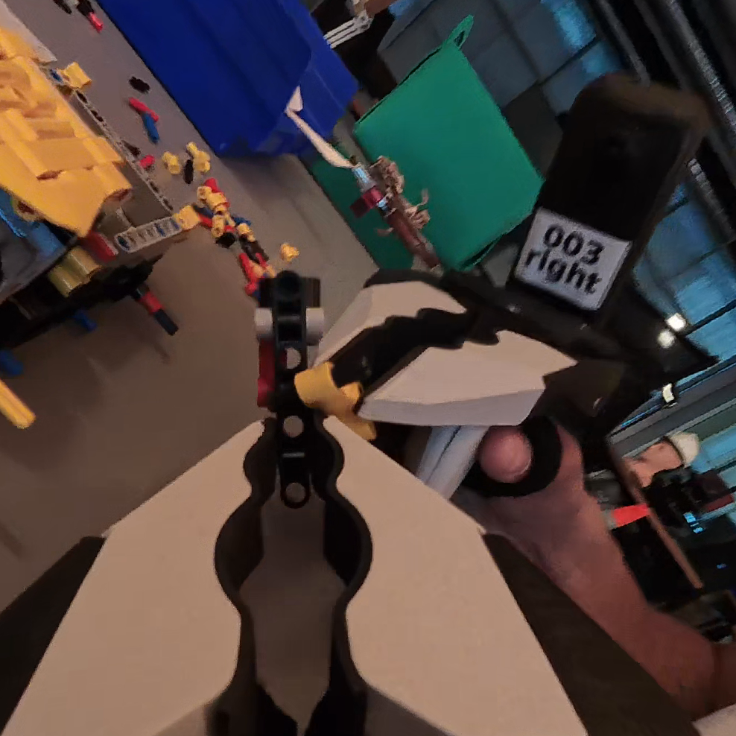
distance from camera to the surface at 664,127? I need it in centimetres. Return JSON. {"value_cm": 23.4}
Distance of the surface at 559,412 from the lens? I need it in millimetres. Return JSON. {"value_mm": 196}
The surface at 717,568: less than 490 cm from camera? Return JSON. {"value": true}
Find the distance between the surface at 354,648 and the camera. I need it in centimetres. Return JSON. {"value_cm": 7.1}
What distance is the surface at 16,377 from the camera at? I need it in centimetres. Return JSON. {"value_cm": 17.9}
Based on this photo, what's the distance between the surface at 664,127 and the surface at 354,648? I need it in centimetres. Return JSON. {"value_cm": 22.1}
